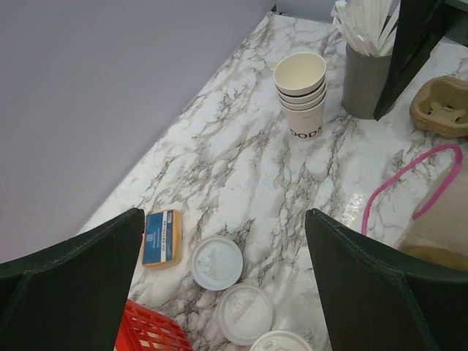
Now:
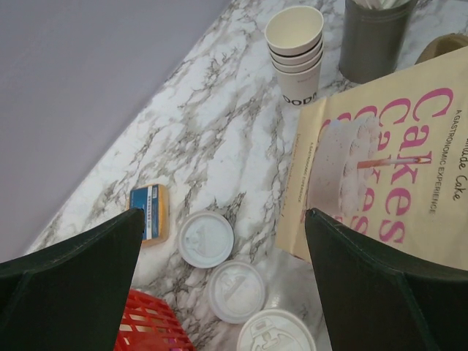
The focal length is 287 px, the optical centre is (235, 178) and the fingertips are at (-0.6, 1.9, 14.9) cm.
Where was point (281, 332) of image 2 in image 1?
out of view
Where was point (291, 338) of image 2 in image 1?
out of view
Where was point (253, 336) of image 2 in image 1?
out of view
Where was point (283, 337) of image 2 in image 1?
out of view
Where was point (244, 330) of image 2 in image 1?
[252, 349]
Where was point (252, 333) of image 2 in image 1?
out of view
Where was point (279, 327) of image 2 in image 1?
[286, 348]
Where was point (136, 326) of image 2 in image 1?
[152, 343]
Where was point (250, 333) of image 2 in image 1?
out of view
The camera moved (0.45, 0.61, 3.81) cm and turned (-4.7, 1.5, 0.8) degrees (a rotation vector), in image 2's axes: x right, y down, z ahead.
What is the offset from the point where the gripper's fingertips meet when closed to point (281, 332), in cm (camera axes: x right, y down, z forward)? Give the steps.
Same point in image 1: out of view, so can't triangulate
Depth by eye ≈ 31.1 cm
Right of the camera = (x − centre x) × depth ÷ focal length = (281 − 235) × 31.1 ÷ 287 = 5.0 cm
Down from the camera = (y − centre y) × depth ÷ focal length = (332 − 178) × 31.1 ÷ 287 = 16.7 cm
Offset = (right, down, depth) − fingertips = (5.0, 16.7, 31.1) − (-0.6, 1.9, 14.9) = (5.6, 14.8, 16.2) cm
If I closed now, would that point be between the fingertips? no
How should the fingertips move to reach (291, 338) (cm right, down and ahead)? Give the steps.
Same point in image 1: out of view, so can't triangulate
Depth by eye ≈ 30.7 cm
Right of the camera = (x − centre x) × depth ÷ focal length = (291 − 235) × 30.7 ÷ 287 = 6.0 cm
Down from the camera = (y − centre y) × depth ÷ focal length = (338 − 178) × 30.7 ÷ 287 = 17.1 cm
Offset = (right, down, depth) − fingertips = (6.0, 17.1, 30.7) − (-0.6, 1.9, 14.9) = (6.6, 15.2, 15.8) cm
If I closed now, would that point be between the fingertips? no
